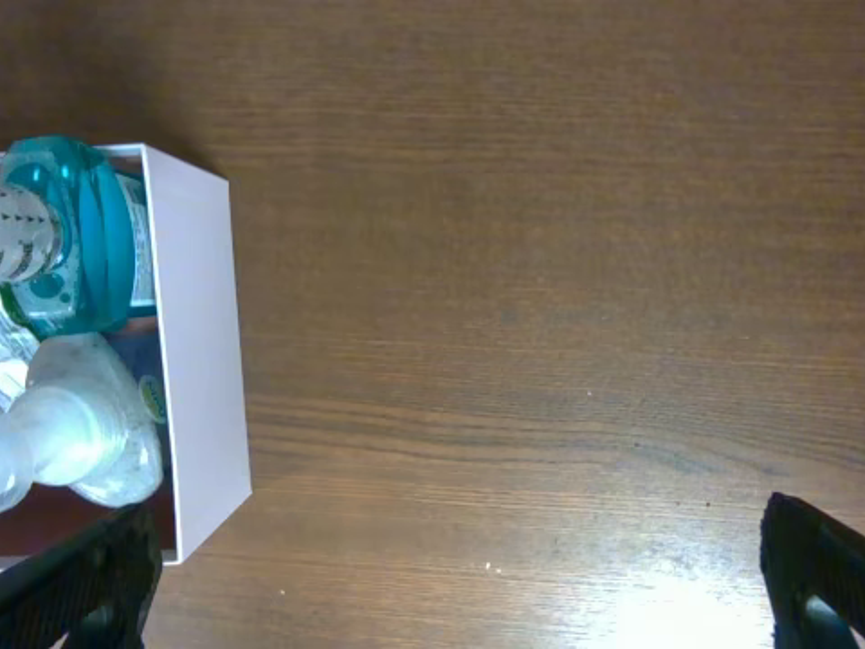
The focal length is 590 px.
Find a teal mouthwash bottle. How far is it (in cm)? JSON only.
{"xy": [44, 233], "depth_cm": 20.0}
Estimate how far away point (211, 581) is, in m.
0.364
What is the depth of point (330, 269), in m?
0.347
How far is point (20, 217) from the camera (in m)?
0.189
